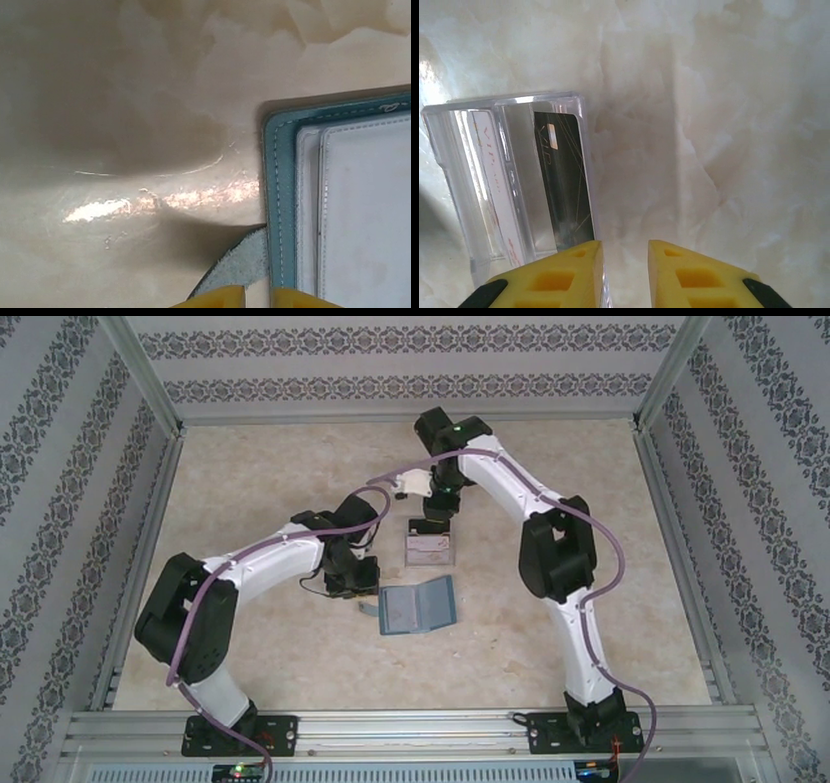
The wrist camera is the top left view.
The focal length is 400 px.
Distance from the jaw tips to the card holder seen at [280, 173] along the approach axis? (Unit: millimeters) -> About 43 mm.
